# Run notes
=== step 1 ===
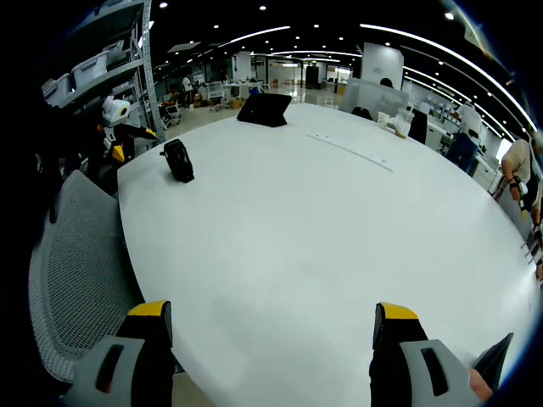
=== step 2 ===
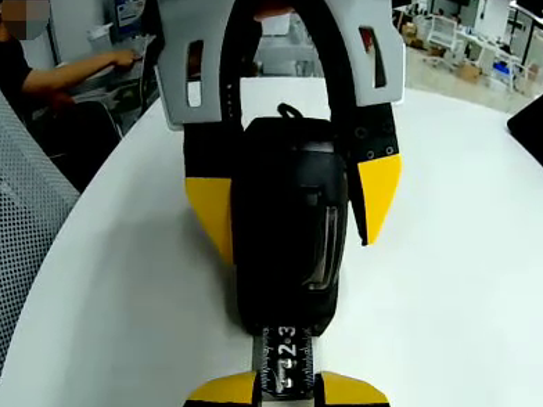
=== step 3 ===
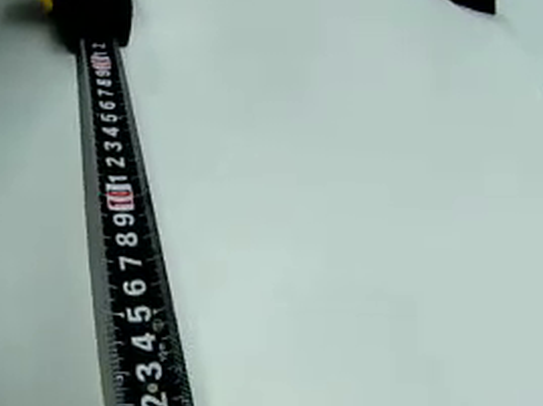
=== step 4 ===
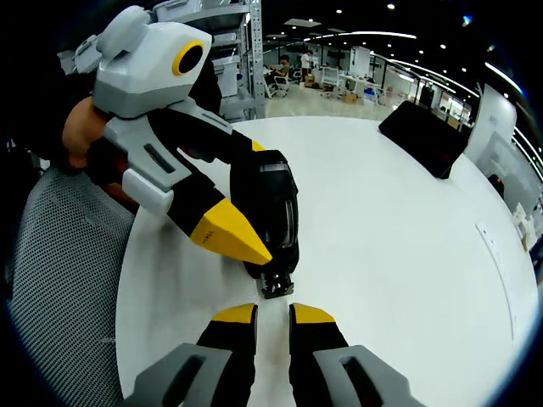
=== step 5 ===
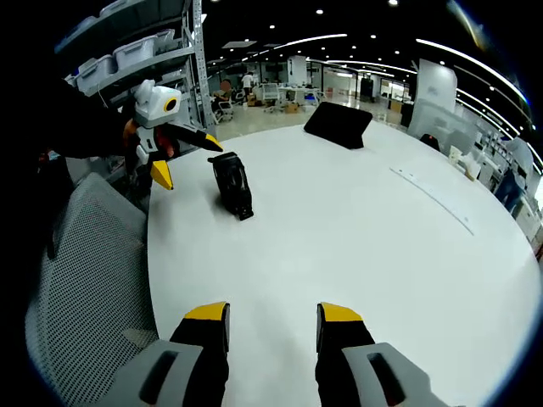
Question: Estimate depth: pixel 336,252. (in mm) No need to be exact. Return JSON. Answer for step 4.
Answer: {"result_mm": 173}

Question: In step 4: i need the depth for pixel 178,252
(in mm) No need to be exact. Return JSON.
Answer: {"result_mm": 178}

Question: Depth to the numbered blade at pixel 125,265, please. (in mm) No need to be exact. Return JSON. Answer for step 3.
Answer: {"result_mm": 146}

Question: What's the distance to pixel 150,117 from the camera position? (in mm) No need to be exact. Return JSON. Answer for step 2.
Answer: {"result_mm": 363}

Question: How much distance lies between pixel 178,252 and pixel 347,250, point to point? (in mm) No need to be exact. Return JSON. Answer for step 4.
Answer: {"result_mm": 184}

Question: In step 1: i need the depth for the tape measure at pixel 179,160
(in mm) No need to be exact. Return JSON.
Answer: {"result_mm": 351}

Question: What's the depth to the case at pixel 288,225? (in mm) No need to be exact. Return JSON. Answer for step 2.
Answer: {"result_mm": 112}

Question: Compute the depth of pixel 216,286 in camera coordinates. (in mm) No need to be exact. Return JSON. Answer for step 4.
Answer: {"result_mm": 154}

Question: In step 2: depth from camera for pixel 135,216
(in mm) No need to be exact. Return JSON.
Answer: {"result_mm": 217}

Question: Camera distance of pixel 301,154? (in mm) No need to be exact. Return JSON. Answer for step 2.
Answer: {"result_mm": 110}

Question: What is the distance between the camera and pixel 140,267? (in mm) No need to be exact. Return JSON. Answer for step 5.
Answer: {"result_mm": 245}

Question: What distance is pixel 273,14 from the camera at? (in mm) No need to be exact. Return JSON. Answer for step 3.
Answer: {"result_mm": 290}

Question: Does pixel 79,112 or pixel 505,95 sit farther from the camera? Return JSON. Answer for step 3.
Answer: {"result": "pixel 505,95"}

